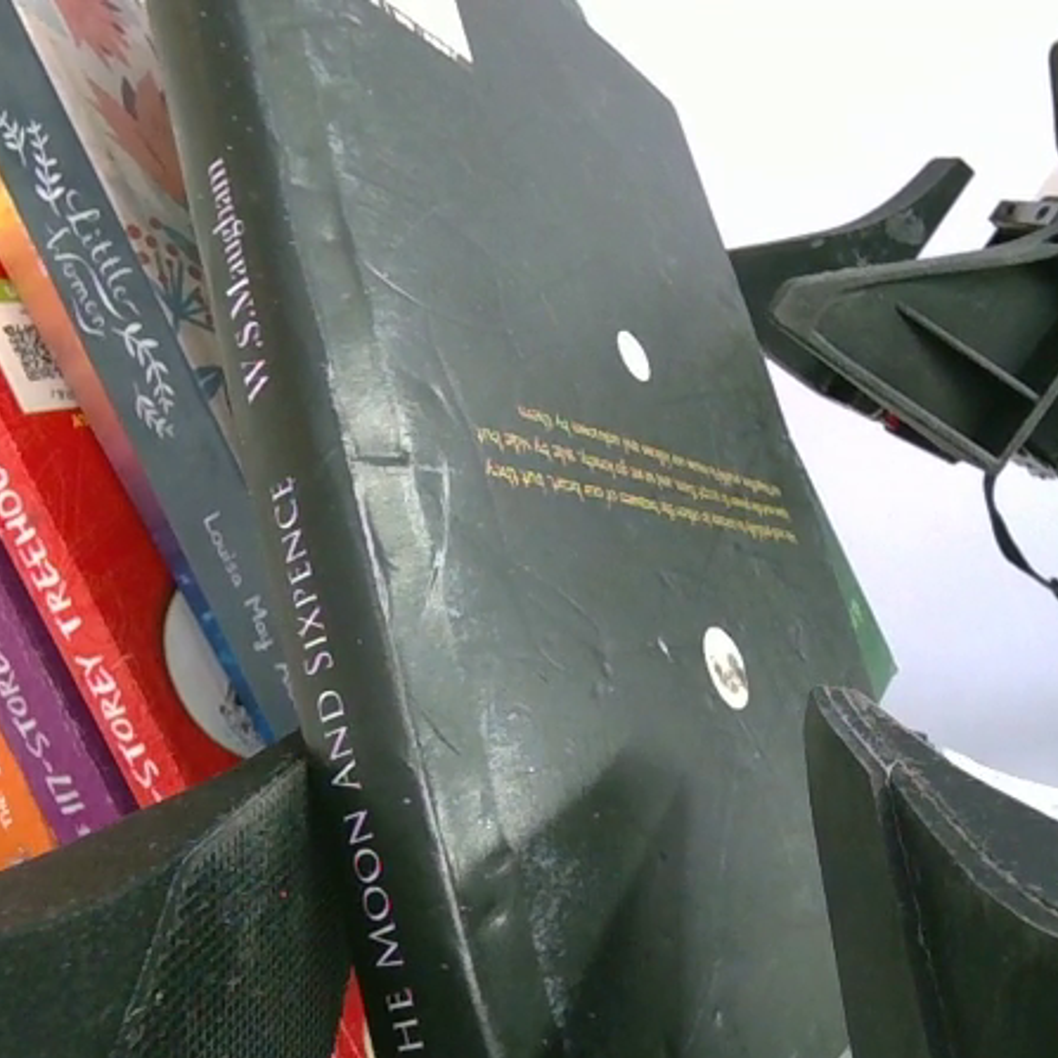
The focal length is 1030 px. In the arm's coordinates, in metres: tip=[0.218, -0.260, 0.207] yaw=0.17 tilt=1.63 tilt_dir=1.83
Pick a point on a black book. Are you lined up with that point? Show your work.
Black book: pixel (552, 550)
Spot straight below the gripper: (599, 708)
Error right in the picture ≈ -0.023 m
Error up in the picture ≈ 0.009 m
Picture right, in the arm's axes = (cos(yaw), sin(yaw)) = (cos(0.17), sin(0.17)) = (0.986, 0.169)
Picture up, in the arm's axes = (-sin(yaw), cos(yaw)) = (-0.169, 0.986)
Move = error right × picture right + error up × picture up = -0.023 × (0.986, 0.169) + 0.009 × (-0.169, 0.986) = (-0.024, 0.005) m
New position = tip + move = (0.218, -0.260) + (-0.024, 0.005) = (0.194, -0.255) m
Length of the move = √((-0.024)² + 0.005²) = 0.025 m
Lined up (within 0.02 m)? 0.025 ≥ 0.02, so no
